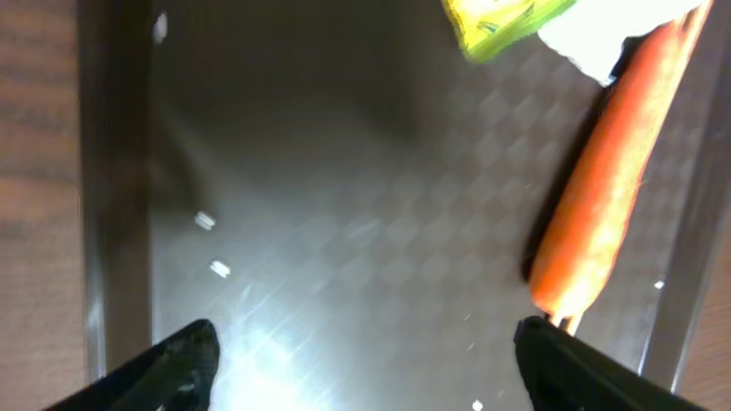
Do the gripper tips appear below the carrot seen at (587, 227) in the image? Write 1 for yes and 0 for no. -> 1
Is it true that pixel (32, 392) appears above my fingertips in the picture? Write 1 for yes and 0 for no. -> 0
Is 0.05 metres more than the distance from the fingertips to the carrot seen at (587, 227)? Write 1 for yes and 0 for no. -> 0
